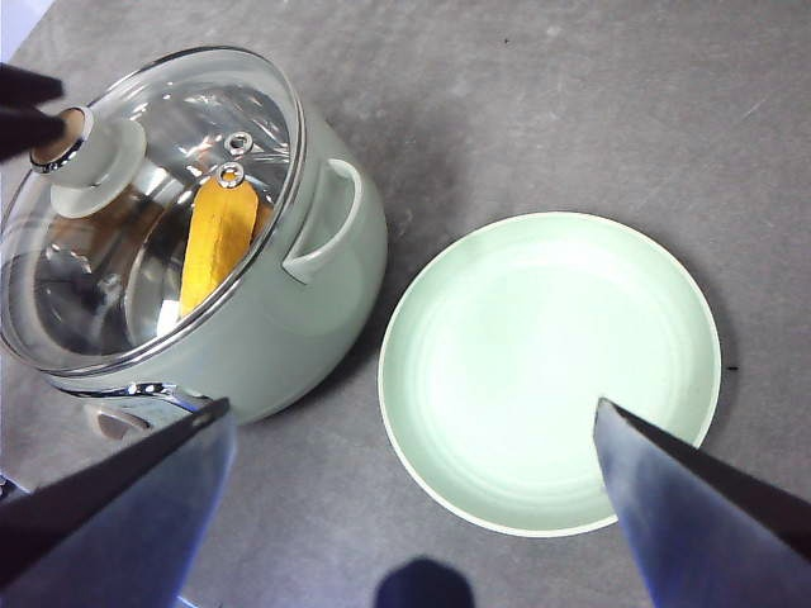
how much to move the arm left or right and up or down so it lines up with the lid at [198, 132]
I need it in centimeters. Left: 16.3 centimeters, up: 3.5 centimeters.
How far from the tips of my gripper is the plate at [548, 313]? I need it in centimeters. 25.4 centimeters.
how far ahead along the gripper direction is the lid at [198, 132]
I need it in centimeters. 33.6 centimeters.
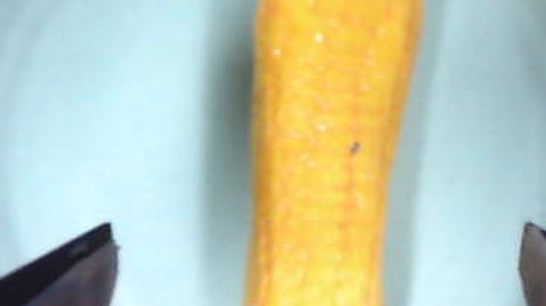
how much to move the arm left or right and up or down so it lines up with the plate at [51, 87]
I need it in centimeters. Left: 7.4 centimeters, up: 1.2 centimeters.
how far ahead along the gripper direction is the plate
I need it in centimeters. 5.8 centimeters.
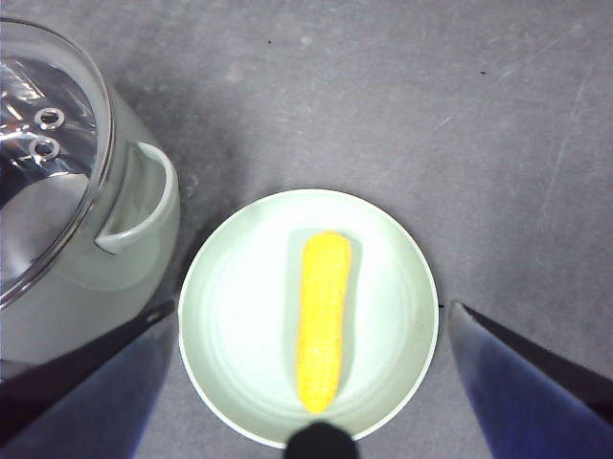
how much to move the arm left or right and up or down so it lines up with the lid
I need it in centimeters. Left: 21.1 centimeters, up: 1.9 centimeters.
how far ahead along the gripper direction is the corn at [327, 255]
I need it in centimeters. 18.9 centimeters.
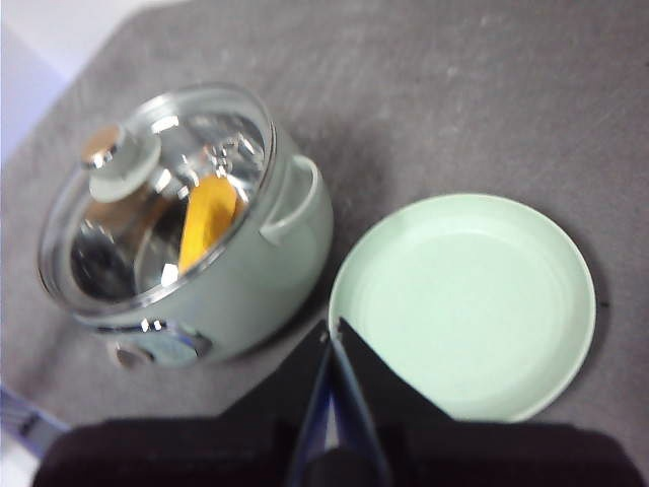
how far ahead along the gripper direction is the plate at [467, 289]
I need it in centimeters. 22.1 centimeters.
